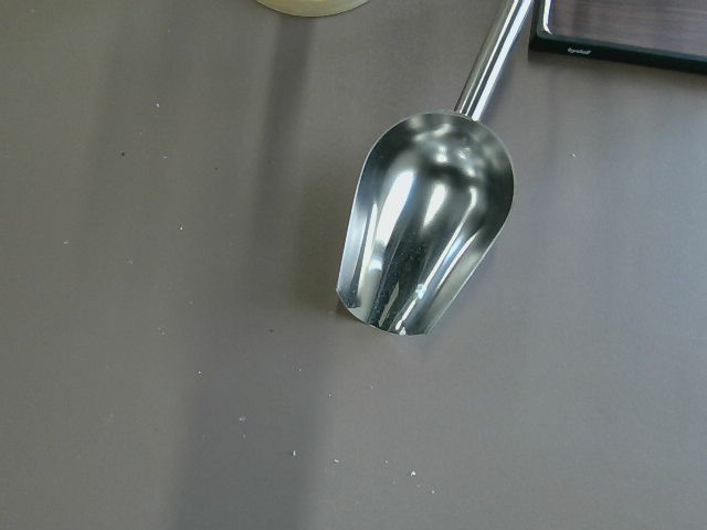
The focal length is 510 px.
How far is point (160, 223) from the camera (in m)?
0.367
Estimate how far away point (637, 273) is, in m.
0.358
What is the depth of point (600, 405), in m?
0.349
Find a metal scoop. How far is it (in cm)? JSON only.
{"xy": [433, 199], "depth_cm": 34.8}
